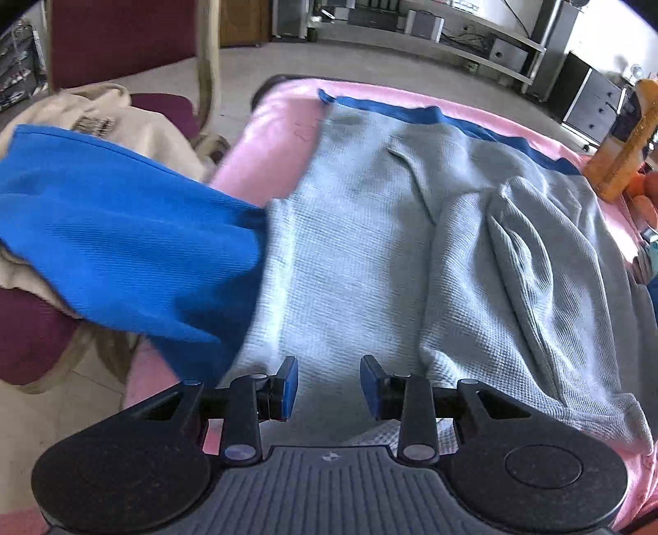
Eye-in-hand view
Relative to the camera, the beige garment seen at [136, 123] sits at a depth of 19.6cm.
The z-distance from the camera to the pink-covered table seen at [267, 136] is 31.5cm.
Between the spot at [407, 433] and the spot at [360, 61], the one closer to the camera is the spot at [407, 433].
Measured in 3D, the distance from the beige garment seen at [136, 123] to the pink-covered table seen at [267, 136] is 15.7cm.
Going straight from the spot at [261, 61] to the spot at [407, 433] covers 194.1cm.
The depth of the spot at [261, 61] is 137.4cm.
The camera sees the spot at [414, 91] at a depth of 129.1cm.
